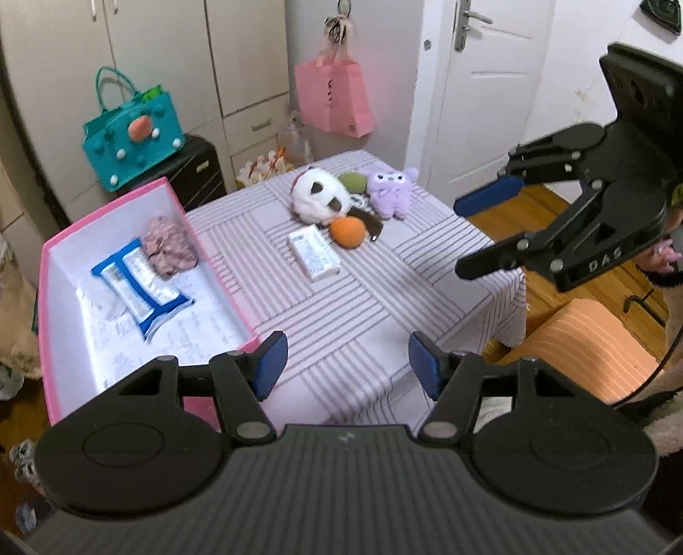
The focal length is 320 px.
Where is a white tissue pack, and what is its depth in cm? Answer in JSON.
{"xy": [314, 253], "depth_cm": 40.0}
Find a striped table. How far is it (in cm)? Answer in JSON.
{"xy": [342, 299], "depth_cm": 38.1}
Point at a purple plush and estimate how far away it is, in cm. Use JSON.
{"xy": [393, 192], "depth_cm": 46.9}
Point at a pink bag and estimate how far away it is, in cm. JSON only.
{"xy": [333, 98], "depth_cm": 100.8}
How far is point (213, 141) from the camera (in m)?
1.129
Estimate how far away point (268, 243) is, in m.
0.442
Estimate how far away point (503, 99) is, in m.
1.138
